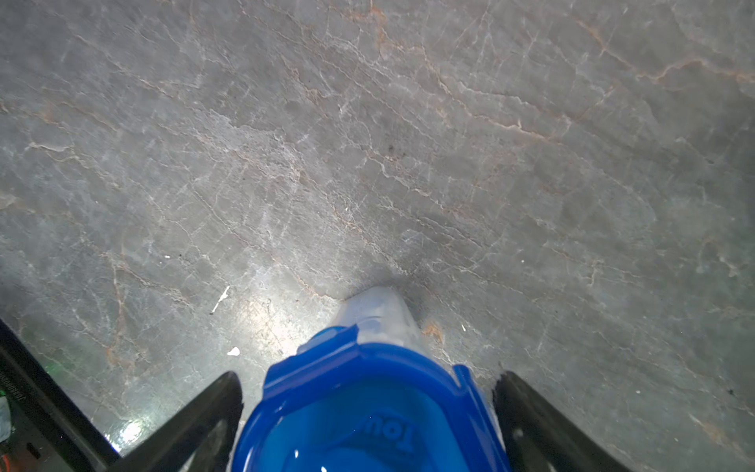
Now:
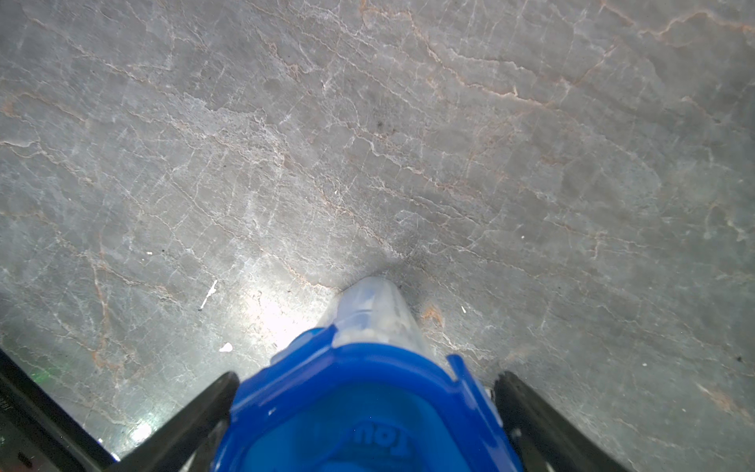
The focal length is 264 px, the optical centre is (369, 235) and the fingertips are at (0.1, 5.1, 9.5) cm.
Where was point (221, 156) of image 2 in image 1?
[241, 170]
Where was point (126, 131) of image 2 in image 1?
[154, 141]
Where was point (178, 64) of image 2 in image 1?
[207, 83]
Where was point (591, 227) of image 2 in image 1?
[588, 255]
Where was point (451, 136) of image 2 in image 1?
[458, 162]
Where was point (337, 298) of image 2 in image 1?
[345, 305]
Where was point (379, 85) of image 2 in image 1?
[392, 112]
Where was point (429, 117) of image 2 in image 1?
[437, 143]
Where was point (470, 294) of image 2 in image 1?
[471, 313]
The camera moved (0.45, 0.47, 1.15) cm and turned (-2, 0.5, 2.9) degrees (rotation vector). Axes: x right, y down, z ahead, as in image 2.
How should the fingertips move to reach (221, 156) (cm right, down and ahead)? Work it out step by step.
Same point in image 1: (241, 170)
Lens distortion: small
Corrected for the turn = (241, 170) rotated by (2, -0.5, -2.9) degrees = (234, 167)
Parallax in x = 234 - 221 = 13 px
Pixels from centre = 234 - 369 = -135 px
Depth = (focal length * move right - pixels from centre * move ahead) / parallax = (264 * 0.45 - (-135) * 1.15) / 13 = (118.8 - (-155.25)) / 13 = 274.05 / 13 = 21.1 cm
Right of the camera ≈ -11.8 cm
Down from the camera ≈ -5.8 cm
Offset = (right, down, depth) - fingertips = (-11.8, -5.8, 21.1) - (0.1, 5.1, 9.5) = (-11.9, -10.9, 11.6) cm
Would the fingertips close on that exact spot? no
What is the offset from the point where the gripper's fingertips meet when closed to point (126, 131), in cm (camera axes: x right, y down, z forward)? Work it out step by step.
Same point in image 1: (154, 141)
Lens distortion: small
Corrected for the turn = (154, 141) rotated by (2, -0.5, -2.9) degrees = (143, 141)
Parallax in x = 143 - 126 = 17 px
Pixels from centre = 143 - 369 = -226 px
Depth = (focal length * move right - pixels from centre * move ahead) / parallax = (264 * 0.45 - (-226) * 1.15) / 17 = (118.8 - (-259.9)) / 17 = 378.7 / 17 = 22.3 cm
Right of the camera ≈ -20.6 cm
Down from the camera ≈ -8.2 cm
Offset = (right, down, depth) - fingertips = (-20.6, -8.2, 22.3) - (0.1, 5.1, 9.5) = (-20.7, -13.3, 12.8) cm
Would the fingertips close on that exact spot? no
